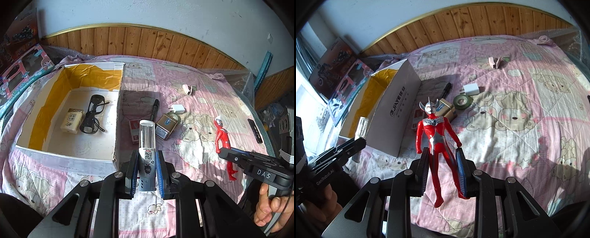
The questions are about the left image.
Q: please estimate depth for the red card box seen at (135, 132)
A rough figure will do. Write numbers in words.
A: three hundred three millimetres
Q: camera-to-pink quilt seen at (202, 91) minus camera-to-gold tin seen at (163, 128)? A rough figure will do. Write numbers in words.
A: two hundred forty-three millimetres
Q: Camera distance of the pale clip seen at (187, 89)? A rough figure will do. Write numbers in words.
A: four hundred seventy-three millimetres
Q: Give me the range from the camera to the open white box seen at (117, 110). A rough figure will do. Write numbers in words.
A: two hundred one millimetres
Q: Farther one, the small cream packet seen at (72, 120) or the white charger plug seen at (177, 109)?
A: the white charger plug
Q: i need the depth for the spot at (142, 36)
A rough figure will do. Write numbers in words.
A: five hundred three millimetres
